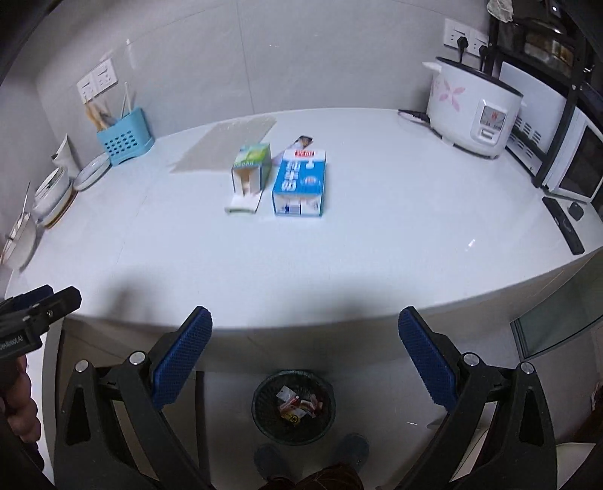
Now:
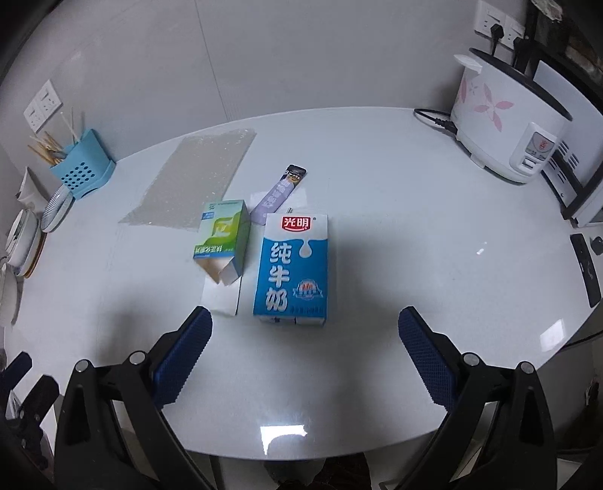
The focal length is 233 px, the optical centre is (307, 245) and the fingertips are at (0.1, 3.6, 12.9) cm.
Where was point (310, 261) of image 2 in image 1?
[313, 170]
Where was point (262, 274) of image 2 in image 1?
[279, 176]
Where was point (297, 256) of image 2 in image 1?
[304, 168]
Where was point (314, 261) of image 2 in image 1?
[316, 170]
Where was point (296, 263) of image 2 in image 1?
[303, 171]
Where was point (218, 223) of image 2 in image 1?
[251, 152]
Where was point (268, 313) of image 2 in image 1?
[282, 192]
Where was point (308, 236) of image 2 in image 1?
[312, 159]
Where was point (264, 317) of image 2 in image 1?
[278, 201]
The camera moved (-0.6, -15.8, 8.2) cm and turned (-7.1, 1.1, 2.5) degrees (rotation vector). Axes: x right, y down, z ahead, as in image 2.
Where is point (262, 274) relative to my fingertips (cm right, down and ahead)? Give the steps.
Same point in image 1: (279, 176)
Lens distortion: small
Without the rotation = (279, 176) rotated by (7.1, -1.1, -2.5) degrees = (269, 144)
Shift in y = 144 − 274 = -130 px
Pixels from centre = 144 − 245 = -101 px
Depth = (focal length × move down − pixels from centre × move ahead) / shift = (233 × (-15.8) − (-101) × 8.2) / (-130) = (-3681.4 − (-828.2)) / (-130) = -2853.2 / (-130) = 21.9 cm
Right of the camera = (x − centre x) × depth / focal length = (262 − 307) × 21.9 / 233 = -4.2 cm
Down from the camera = (y − centre y) × depth / focal length = (274 − 245) × 21.9 / 233 = 2.7 cm
From the fingertips = (right, down, depth) − fingertips = (-4.2, 2.7, 21.9) − (0.1, 3.6, 12.9) = (-4.3, -0.9, 9.0) cm
Would the fingertips close on that exact spot? no
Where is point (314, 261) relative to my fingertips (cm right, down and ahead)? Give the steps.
Same point in image 1: (316, 170)
Lens distortion: small
Without the rotation = (316, 170) rotated by (7.1, -1.1, -2.5) degrees = (308, 136)
Shift in y = 136 − 261 = -125 px
Pixels from centre = 136 − 245 = -109 px
Depth = (focal length × move down − pixels from centre × move ahead) / shift = (233 × (-15.8) − (-109) × 8.2) / (-125) = (-3681.4 − (-893.8)) / (-125) = -2787.6 / (-125) = 22.3 cm
Right of the camera = (x − centre x) × depth / focal length = (314 − 307) × 22.3 / 233 = 0.7 cm
Down from the camera = (y − centre y) × depth / focal length = (261 − 245) × 22.3 / 233 = 1.5 cm
From the fingertips = (right, down, depth) − fingertips = (0.7, 1.5, 22.3) − (0.1, 3.6, 12.9) = (0.6, -2.1, 9.4) cm
Would the fingertips close on that exact spot? no
